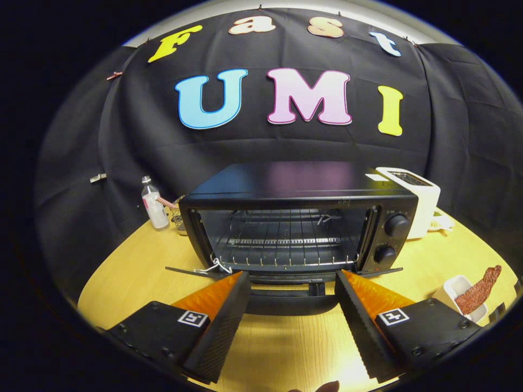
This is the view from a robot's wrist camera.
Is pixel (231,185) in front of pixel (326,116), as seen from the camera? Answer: yes
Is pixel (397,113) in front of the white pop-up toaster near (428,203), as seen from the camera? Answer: no
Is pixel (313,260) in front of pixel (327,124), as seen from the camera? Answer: yes
